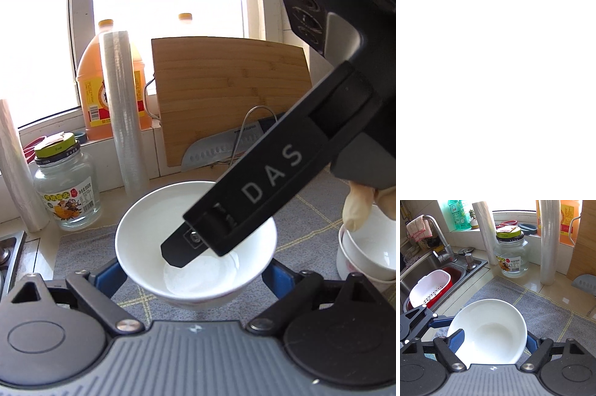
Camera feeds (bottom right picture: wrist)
farther from lens, the grey mat @ column 545, row 314 or the white colander @ column 430, row 290 = white colander
the desk @ column 566, row 296 camera depth (mm) = 297
nearest pick (the red basin @ column 452, row 272, pixel column 405, row 320) = pixel column 405, row 320
proximity winner pixel column 520, row 328 vs pixel column 439, row 258 = pixel column 520, row 328
farther target (pixel column 443, row 217, pixel column 449, row 340) = pixel column 443, row 217
